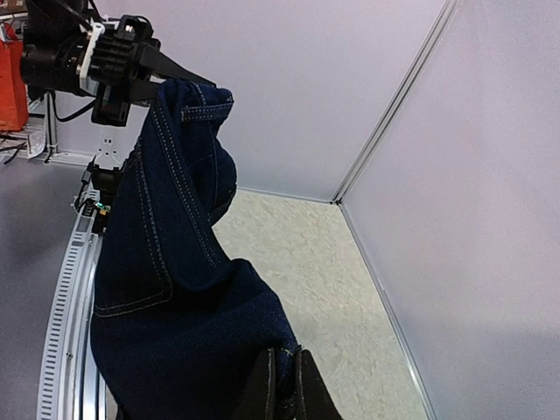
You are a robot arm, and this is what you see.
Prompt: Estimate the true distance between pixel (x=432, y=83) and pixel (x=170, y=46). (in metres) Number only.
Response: 0.735

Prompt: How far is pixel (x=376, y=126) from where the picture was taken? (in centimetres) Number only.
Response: 95.4

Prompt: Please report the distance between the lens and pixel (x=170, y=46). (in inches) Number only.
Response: 25.1

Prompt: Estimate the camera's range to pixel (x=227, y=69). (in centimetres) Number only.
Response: 72.1

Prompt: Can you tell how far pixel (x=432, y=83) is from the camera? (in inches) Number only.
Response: 29.6

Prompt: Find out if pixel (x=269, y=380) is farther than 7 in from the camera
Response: No.

